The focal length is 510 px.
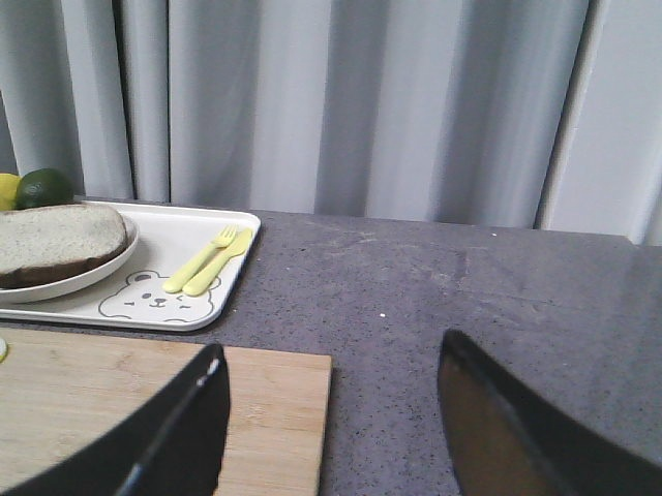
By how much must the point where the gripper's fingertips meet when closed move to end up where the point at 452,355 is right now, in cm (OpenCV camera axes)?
(2.2, -0.8, -1.6)

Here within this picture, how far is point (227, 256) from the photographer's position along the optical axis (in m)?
0.61

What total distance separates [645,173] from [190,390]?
29.84 inches

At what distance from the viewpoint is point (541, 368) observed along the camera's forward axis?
469mm

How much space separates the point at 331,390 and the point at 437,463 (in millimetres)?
103

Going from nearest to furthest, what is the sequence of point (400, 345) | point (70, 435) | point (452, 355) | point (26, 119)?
point (452, 355) < point (70, 435) < point (400, 345) < point (26, 119)

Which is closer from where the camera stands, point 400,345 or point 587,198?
point 400,345

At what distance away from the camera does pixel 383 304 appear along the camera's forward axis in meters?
0.55

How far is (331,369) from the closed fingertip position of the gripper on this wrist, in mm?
331

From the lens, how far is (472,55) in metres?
0.67

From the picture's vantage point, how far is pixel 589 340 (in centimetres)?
51.1

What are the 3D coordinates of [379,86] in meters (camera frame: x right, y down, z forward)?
(0.070, -0.205, 0.697)

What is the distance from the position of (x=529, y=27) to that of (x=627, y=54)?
121mm

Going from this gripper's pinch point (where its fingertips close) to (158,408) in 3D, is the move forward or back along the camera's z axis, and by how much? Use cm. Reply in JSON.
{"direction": "back", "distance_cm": 3.2}

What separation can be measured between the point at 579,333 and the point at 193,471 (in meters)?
0.52

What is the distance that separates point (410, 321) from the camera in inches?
20.69

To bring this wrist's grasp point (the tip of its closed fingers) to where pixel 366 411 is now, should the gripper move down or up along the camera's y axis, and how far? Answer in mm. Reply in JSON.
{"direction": "down", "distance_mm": 109}

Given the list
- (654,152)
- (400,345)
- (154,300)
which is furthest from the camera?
(654,152)

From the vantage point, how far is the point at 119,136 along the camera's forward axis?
0.74m

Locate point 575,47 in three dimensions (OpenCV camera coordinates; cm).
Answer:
(31.3, -23.9, 65.0)

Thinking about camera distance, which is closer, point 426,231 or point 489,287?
point 489,287

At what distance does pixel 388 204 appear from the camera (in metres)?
0.77

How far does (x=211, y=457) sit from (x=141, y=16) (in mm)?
688

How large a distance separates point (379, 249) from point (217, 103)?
0.31m

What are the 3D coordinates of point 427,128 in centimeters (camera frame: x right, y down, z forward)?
(13.9, -15.0, 71.2)

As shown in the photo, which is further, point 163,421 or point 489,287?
point 489,287

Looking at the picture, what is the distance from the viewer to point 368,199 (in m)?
0.77
